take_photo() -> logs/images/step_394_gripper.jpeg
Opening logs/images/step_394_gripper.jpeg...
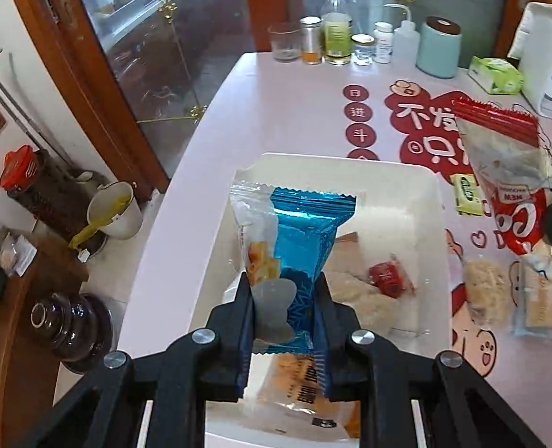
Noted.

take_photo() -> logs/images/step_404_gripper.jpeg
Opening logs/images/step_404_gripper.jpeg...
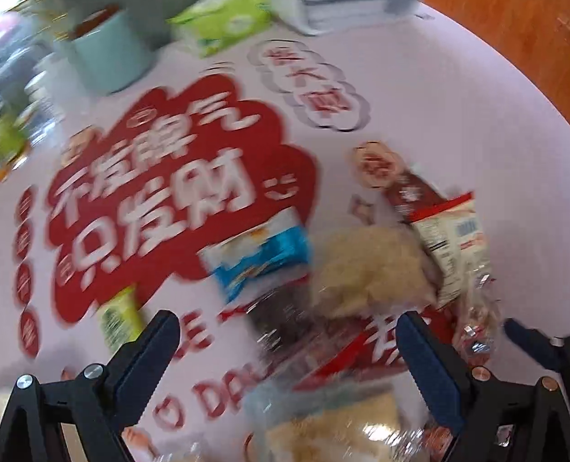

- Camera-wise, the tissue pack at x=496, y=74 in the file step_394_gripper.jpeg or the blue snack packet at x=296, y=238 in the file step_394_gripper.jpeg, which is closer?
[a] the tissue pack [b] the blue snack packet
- b
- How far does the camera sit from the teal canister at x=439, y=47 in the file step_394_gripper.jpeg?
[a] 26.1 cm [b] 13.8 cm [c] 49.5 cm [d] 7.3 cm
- c
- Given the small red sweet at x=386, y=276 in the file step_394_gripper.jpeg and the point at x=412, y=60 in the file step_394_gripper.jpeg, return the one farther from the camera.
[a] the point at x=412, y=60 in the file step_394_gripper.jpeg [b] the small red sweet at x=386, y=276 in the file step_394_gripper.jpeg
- a
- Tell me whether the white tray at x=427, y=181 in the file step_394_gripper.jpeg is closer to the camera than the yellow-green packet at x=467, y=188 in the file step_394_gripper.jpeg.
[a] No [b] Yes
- b
